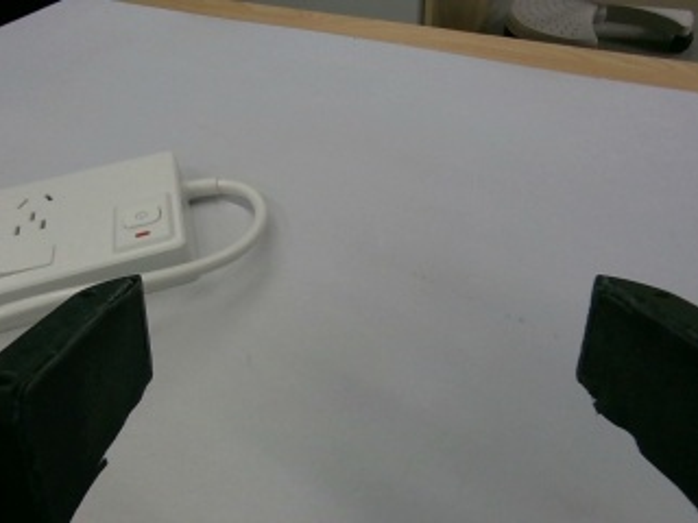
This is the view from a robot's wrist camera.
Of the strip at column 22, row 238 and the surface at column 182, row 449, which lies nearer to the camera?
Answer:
surface at column 182, row 449
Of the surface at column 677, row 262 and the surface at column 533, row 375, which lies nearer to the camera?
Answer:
surface at column 533, row 375
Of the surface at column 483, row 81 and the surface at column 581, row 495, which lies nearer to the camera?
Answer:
surface at column 581, row 495
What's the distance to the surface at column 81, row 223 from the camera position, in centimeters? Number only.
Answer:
22.9
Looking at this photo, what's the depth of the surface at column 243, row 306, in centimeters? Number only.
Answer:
22.2
